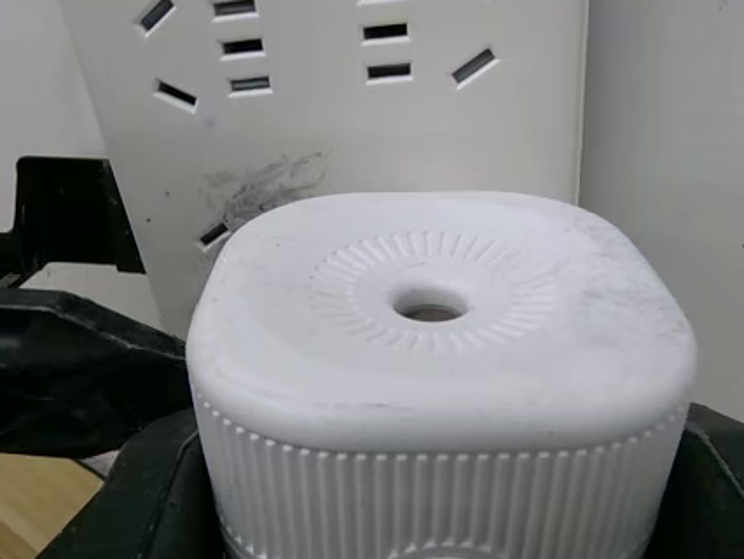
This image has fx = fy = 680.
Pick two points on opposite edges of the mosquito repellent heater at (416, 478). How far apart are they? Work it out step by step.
Real size ≈ 4.9 cm
Edges: (210, 478), (668, 478)
Size in the image = 668 − 210 = 458 px
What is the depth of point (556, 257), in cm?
8.6
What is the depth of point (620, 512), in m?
0.070
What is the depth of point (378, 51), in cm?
10.6
